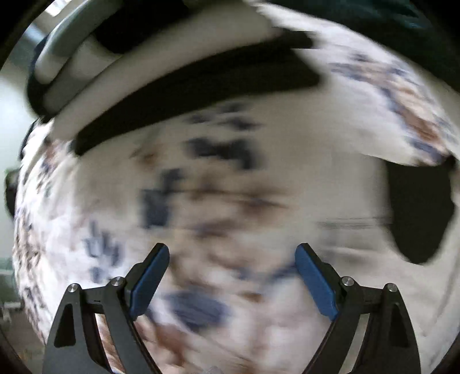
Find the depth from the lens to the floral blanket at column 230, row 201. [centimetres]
13 centimetres
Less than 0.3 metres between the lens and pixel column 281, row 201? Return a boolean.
true
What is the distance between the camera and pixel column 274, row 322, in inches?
4 inches
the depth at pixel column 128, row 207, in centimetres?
15 centimetres
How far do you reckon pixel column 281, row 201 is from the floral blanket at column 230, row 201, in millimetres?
39 millimetres
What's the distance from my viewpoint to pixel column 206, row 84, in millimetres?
157 millimetres
